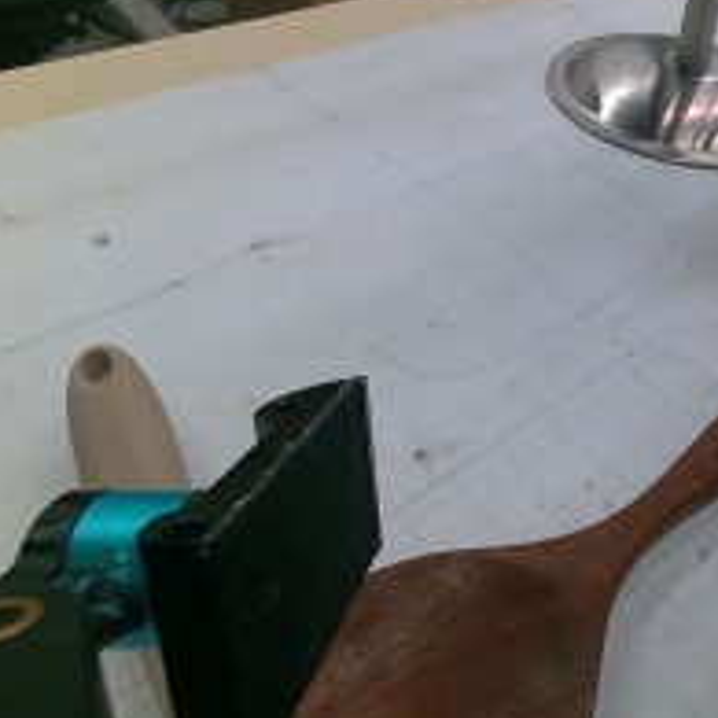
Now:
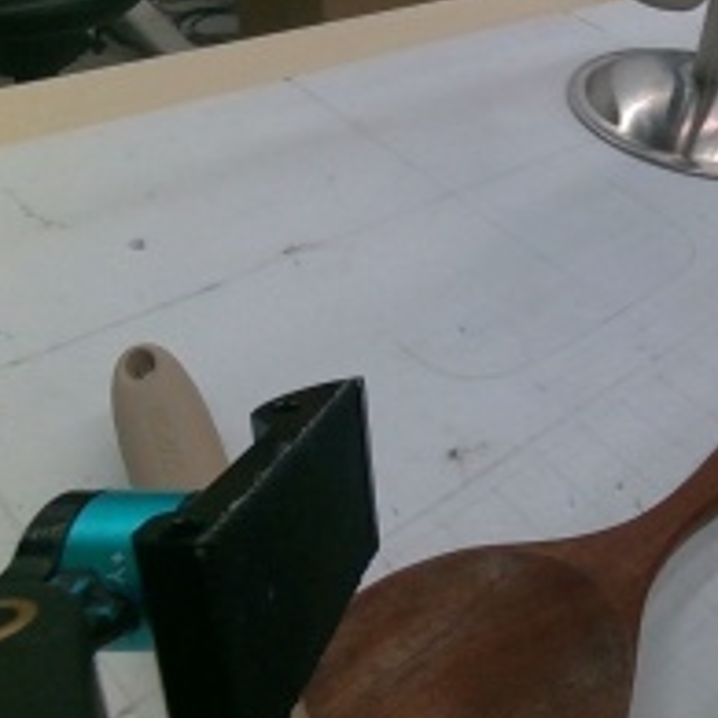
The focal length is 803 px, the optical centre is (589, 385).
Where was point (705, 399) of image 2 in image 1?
[680, 395]
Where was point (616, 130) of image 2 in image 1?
[597, 119]
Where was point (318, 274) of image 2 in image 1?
[286, 270]
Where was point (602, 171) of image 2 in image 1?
[581, 160]
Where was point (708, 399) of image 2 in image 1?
[684, 395]
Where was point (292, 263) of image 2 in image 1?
[260, 258]
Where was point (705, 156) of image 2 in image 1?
[687, 144]
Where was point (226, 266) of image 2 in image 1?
[191, 263]
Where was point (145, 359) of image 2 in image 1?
[102, 360]
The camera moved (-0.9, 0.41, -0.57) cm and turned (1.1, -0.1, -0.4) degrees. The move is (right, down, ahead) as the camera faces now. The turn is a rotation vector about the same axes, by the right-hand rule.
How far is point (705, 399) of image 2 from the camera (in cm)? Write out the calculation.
Match in image 1: (680, 395)
Lens distortion: small
With the camera's turn undone = (680, 395) rotated by (-1.1, 0.1, 0.4) degrees = (681, 411)
Parallax in x = 681 - 705 = -24 px
Pixels from centre = 681 - 589 = 92 px
Depth = (focal length * move right - pixels from centre * move ahead) / parallax = (803 * (-0.9) - 92 * (-0.57)) / (-24) = (-722.7 - (-52.44)) / (-24) = -670.26 / (-24) = 27.9 cm
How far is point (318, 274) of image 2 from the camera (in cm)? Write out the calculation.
Match in image 1: (286, 270)
Lens distortion: small
With the camera's turn undone = (286, 270) rotated by (-1.1, 0.1, 0.4) degrees = (289, 284)
Parallax in x = 289 - 318 = -29 px
Pixels from centre = 289 - 589 = -300 px
Depth = (focal length * move right - pixels from centre * move ahead) / parallax = (803 * (-0.9) - (-300) * (-0.57)) / (-29) = (-722.7 - 171) / (-29) = -893.7 / (-29) = 30.8 cm
